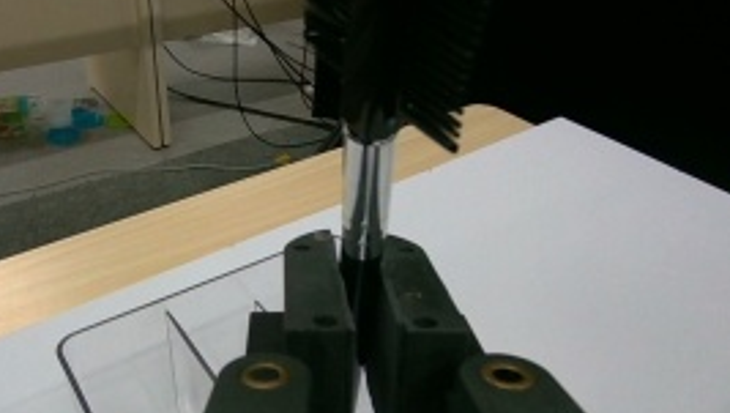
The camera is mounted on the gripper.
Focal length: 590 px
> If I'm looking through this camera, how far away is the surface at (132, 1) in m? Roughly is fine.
~1.50 m
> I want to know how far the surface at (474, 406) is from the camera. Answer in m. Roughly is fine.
~0.07 m
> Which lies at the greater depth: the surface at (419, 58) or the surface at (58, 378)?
the surface at (58, 378)
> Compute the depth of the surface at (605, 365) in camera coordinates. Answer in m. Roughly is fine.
~0.36 m
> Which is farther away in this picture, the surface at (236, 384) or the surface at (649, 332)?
the surface at (649, 332)
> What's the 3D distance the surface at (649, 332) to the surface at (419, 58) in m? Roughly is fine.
~0.37 m
